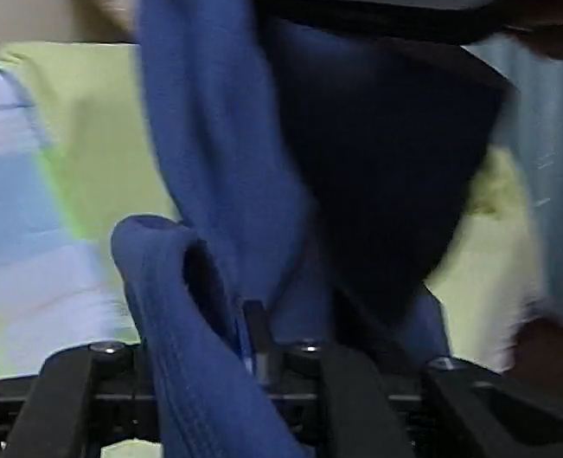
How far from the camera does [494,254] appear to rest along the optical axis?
4.198 ft

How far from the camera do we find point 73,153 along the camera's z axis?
83.5 cm

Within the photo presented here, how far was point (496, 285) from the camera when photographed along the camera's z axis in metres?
1.139

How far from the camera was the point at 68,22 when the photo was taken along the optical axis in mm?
1215

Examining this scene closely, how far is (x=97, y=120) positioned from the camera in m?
0.867

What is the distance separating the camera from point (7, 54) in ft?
2.734

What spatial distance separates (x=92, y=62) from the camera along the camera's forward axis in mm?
896

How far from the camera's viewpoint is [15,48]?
853mm

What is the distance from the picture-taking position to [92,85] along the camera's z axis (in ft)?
2.869
